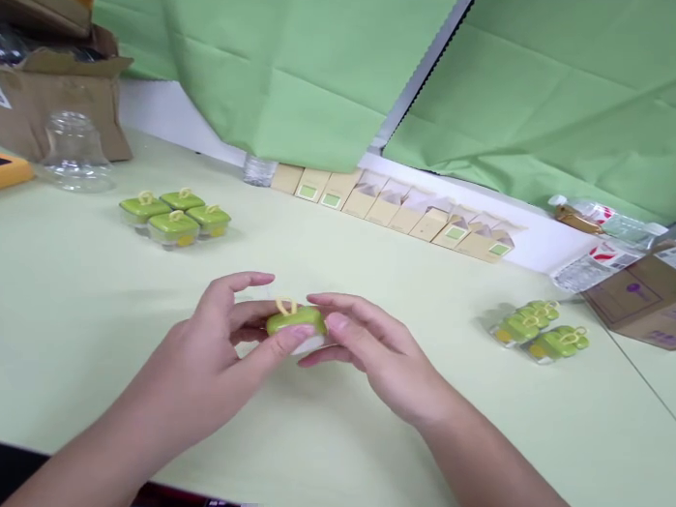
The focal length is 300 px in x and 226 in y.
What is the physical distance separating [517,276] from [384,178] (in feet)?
1.32

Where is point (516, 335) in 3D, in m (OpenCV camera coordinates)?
(0.243, 0.148, 0.404)

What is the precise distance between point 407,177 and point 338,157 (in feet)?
0.48

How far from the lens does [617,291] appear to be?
588 mm

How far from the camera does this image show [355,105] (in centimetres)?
48.6

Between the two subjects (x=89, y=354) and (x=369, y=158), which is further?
(x=369, y=158)

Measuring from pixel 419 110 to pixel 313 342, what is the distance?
0.64m

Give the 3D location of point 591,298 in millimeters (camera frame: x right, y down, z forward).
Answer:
(545, 128, 633)

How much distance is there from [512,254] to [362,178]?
0.41m

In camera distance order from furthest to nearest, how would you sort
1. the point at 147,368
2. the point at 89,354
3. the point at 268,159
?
the point at 268,159, the point at 89,354, the point at 147,368

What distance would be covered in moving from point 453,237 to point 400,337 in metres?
0.46

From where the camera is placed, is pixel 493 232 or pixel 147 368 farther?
pixel 493 232

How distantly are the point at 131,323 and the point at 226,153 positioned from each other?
0.52m

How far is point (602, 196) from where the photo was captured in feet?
2.18

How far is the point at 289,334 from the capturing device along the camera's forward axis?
0.685 ft

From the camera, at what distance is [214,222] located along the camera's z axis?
403 mm

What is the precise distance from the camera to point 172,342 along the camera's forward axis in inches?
7.53

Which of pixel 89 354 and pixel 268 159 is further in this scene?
pixel 268 159

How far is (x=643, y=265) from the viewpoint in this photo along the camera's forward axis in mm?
580

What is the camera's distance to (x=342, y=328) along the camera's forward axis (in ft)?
0.71

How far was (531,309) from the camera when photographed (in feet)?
1.47

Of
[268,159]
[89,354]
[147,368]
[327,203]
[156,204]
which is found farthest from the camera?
[327,203]

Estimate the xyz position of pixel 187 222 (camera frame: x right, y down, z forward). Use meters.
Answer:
(-0.178, -0.049, 0.369)
